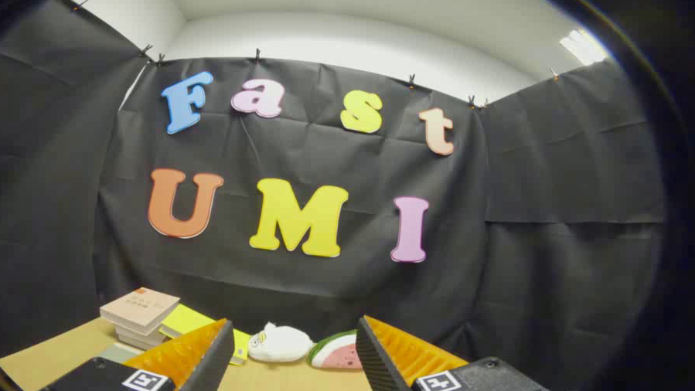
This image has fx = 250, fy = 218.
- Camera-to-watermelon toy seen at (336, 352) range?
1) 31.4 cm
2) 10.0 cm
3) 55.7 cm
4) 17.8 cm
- 3) 55.7 cm
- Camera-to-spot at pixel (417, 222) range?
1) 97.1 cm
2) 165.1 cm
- 1) 97.1 cm
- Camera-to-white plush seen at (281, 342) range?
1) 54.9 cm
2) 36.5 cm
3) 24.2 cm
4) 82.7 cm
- 1) 54.9 cm
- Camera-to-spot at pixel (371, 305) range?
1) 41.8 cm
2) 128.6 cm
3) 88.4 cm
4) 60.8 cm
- 3) 88.4 cm
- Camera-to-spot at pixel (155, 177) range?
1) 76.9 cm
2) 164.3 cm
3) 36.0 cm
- 1) 76.9 cm
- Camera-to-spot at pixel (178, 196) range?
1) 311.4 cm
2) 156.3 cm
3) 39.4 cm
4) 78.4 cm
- 4) 78.4 cm
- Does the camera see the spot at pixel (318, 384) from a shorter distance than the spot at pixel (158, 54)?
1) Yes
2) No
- 1) Yes
